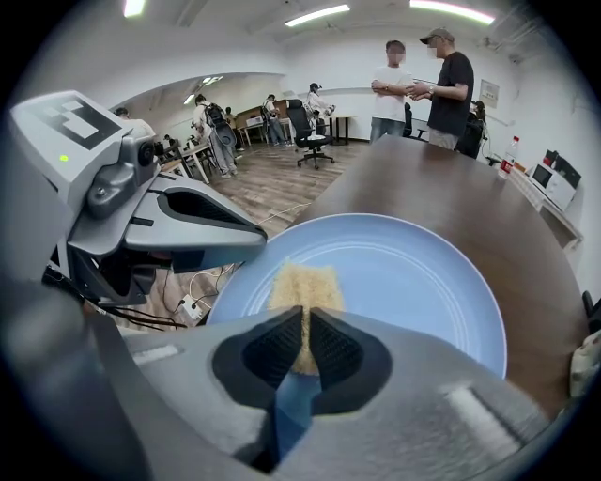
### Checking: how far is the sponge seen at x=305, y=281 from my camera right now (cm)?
13 cm.

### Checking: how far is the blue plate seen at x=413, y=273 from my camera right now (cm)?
13 cm.

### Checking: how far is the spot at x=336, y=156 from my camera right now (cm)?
265 cm.

